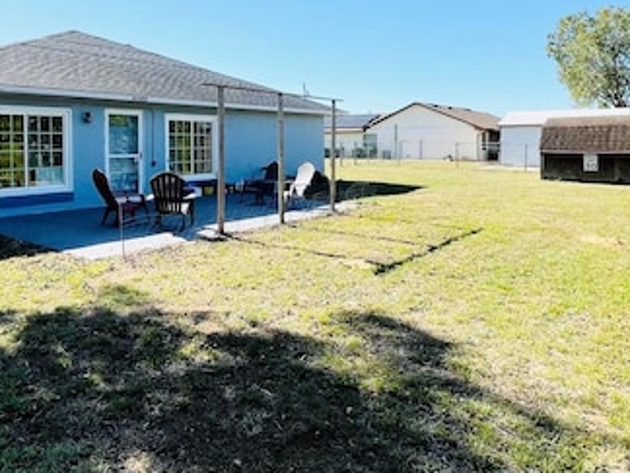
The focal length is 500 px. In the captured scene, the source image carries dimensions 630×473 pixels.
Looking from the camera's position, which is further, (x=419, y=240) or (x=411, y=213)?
(x=411, y=213)

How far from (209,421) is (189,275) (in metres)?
3.33

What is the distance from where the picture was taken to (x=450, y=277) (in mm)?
6446

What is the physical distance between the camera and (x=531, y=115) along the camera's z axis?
33.9 meters

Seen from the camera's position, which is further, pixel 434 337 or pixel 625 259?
pixel 625 259

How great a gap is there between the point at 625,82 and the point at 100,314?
1649 inches

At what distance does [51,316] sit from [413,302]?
3.62m

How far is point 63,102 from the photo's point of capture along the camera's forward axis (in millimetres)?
10415

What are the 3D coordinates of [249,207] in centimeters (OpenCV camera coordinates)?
(-163, -83, 1232)

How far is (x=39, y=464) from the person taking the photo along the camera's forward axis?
109 inches

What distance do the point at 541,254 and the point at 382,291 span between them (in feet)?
10.8

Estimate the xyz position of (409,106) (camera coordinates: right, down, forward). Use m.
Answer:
(8.04, -11.42, 41.44)

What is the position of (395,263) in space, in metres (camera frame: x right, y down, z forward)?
(1.10, 0.30, 7.06)

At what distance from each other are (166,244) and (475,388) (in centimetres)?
562

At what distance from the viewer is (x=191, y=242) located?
322 inches

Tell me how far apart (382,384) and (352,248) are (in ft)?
14.1

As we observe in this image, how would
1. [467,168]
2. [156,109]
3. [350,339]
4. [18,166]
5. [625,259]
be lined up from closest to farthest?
[350,339] < [625,259] < [18,166] < [156,109] < [467,168]

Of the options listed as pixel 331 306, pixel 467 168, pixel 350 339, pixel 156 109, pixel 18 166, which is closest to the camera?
pixel 350 339

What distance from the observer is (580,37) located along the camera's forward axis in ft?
117

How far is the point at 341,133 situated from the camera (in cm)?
4376

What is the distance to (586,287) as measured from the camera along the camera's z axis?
614 cm

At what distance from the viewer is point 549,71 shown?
132 feet

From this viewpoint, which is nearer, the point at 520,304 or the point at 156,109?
the point at 520,304
